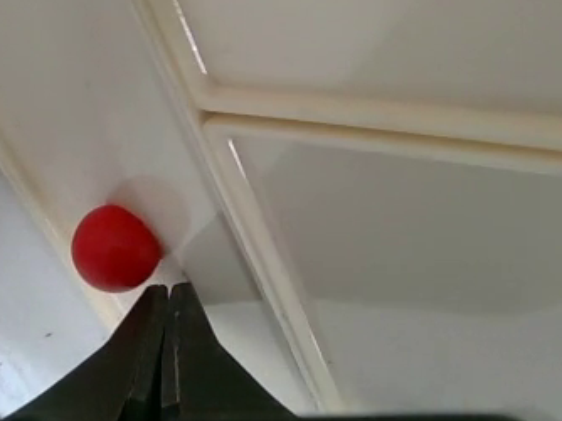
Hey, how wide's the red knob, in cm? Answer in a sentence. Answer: Edge to edge, the red knob spans 1.9 cm.
